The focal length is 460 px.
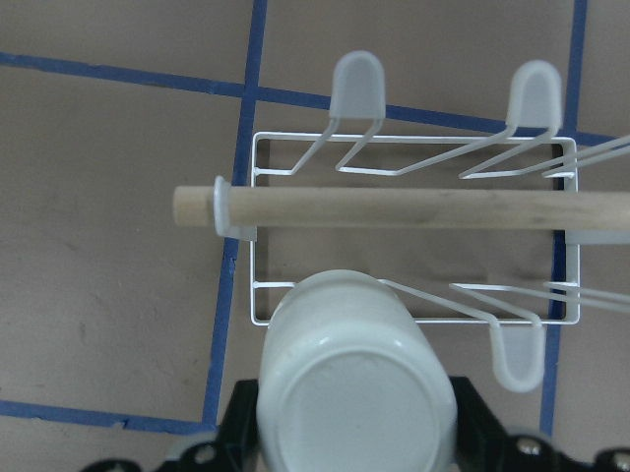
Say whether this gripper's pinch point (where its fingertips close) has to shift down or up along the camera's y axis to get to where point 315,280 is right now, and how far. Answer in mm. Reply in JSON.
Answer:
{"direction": "up", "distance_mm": 39}

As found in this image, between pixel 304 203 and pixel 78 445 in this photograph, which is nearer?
pixel 304 203

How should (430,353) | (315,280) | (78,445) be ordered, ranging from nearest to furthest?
1. (430,353)
2. (315,280)
3. (78,445)

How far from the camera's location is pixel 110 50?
0.320 metres

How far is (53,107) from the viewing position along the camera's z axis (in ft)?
1.039

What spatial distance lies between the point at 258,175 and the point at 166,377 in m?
0.153

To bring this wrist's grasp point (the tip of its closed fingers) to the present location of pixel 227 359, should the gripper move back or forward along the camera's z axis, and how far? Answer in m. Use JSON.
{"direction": "forward", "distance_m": 0.156}

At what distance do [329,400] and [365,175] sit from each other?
21.4 cm

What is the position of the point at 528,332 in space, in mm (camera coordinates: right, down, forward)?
(79, 36, 170)

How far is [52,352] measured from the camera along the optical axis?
0.311 m

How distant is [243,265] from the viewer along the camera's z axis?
319 millimetres

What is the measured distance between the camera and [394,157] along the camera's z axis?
1.070 feet

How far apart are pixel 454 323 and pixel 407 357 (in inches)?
8.10

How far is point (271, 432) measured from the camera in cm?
13.4

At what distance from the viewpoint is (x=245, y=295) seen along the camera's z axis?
1.045 ft

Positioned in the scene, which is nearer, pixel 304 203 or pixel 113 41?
pixel 304 203

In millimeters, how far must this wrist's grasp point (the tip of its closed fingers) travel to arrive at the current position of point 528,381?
66

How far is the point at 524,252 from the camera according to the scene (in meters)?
0.328

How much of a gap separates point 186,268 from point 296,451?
0.206m

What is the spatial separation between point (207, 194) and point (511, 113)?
11.6 cm

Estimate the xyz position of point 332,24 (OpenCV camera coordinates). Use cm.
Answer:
(1.1, -15.2, 32.8)

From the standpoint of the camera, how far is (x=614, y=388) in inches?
12.93

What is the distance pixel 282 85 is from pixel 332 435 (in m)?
0.255

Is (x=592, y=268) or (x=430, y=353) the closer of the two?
(x=430, y=353)

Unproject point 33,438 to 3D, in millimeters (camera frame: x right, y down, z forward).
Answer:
(-192, 137, 308)

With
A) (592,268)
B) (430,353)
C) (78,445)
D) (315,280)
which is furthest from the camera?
(592,268)

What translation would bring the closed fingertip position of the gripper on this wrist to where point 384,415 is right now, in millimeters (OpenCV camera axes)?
(8, -5, -26)
